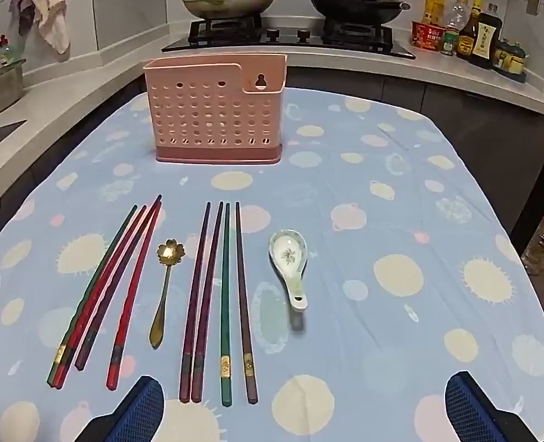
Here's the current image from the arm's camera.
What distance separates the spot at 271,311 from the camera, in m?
0.288 m

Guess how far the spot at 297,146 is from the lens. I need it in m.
0.524 m

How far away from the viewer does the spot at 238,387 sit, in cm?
23.3 cm

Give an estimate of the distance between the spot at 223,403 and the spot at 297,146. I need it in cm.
39.4 cm

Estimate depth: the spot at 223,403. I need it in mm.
219 mm

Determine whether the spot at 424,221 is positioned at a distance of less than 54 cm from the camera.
Yes

